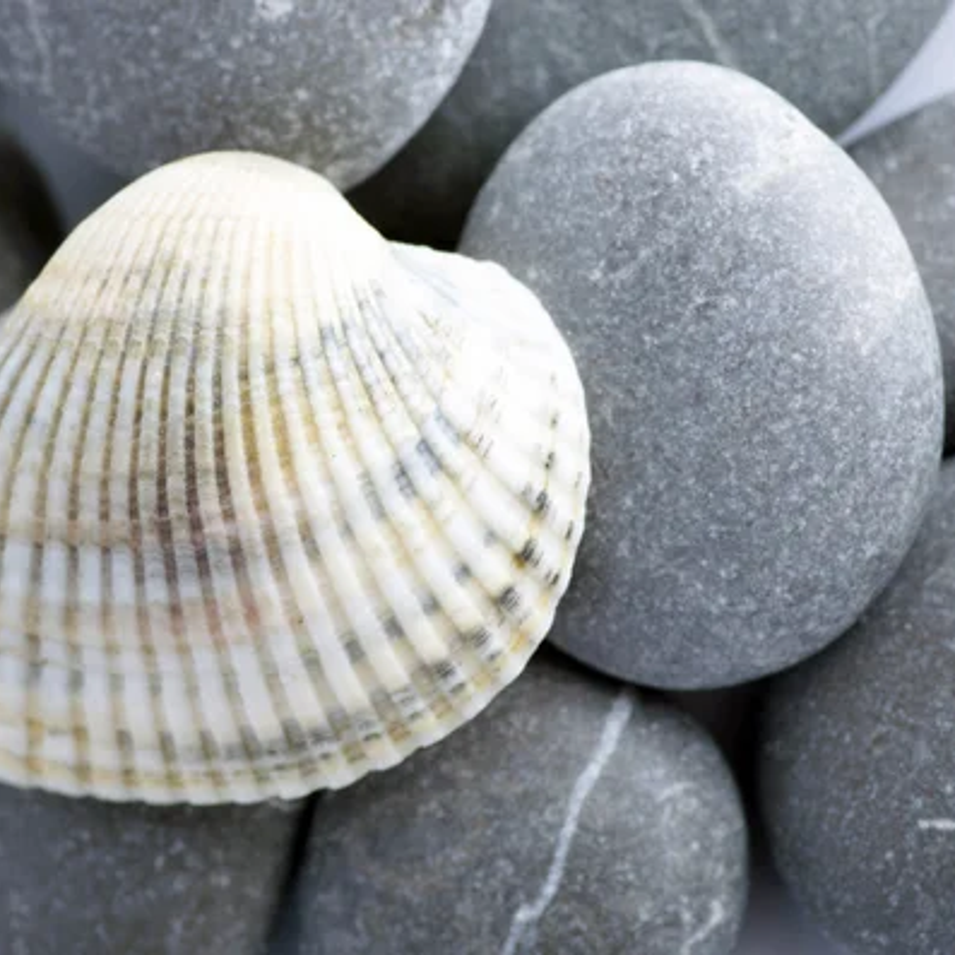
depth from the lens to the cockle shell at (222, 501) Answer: Estimated at 12.7 centimetres.
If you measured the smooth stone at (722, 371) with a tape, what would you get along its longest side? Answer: Roughly 3.9 centimetres at its longest.
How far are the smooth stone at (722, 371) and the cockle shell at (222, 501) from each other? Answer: They're about 3.2 centimetres apart.
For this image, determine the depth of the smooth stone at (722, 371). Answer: It's about 13.2 centimetres away.
